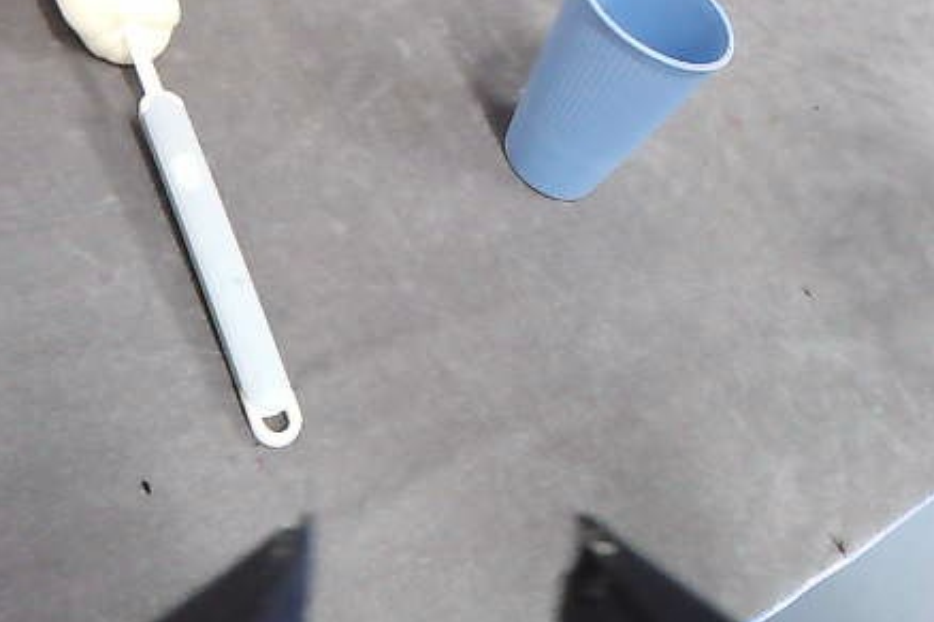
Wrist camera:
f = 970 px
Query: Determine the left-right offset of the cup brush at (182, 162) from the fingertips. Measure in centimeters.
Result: 11.0cm left
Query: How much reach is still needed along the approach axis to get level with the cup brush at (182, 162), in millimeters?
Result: Roughly 303mm
